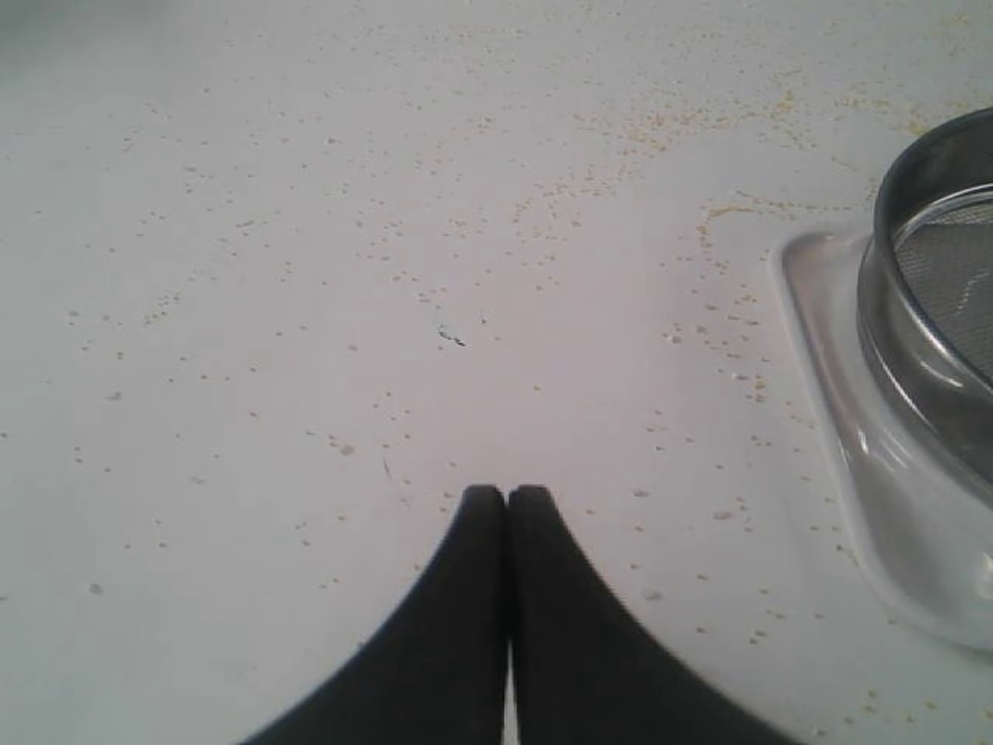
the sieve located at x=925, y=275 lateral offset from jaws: 7.2 in to the right
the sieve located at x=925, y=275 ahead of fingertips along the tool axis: 8.5 in
